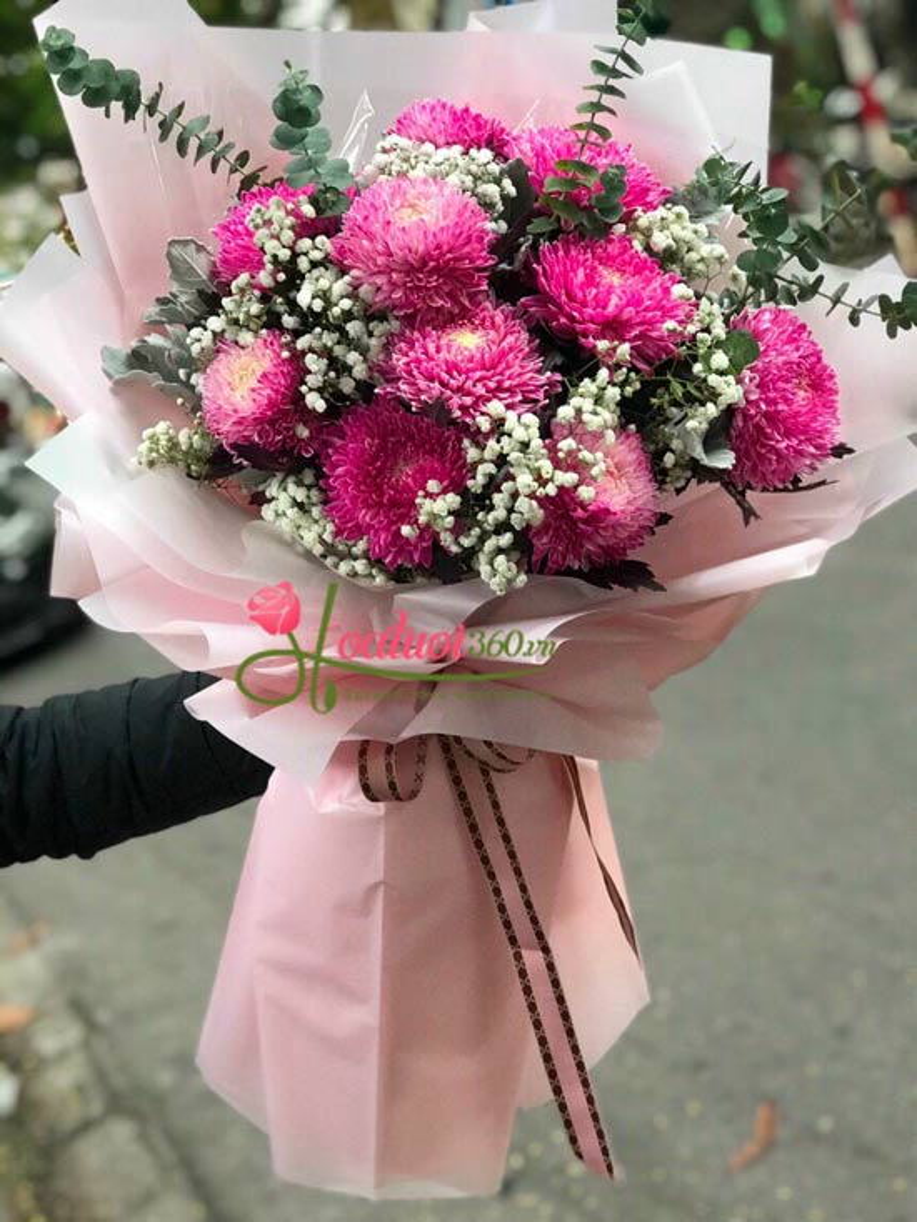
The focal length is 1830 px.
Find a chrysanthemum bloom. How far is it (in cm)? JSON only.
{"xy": [784, 404], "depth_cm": 107.3}
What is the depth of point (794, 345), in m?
1.09
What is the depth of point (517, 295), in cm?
108.0
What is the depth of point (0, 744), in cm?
128.6
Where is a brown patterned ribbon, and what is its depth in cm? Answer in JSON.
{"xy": [512, 906], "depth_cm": 124.5}
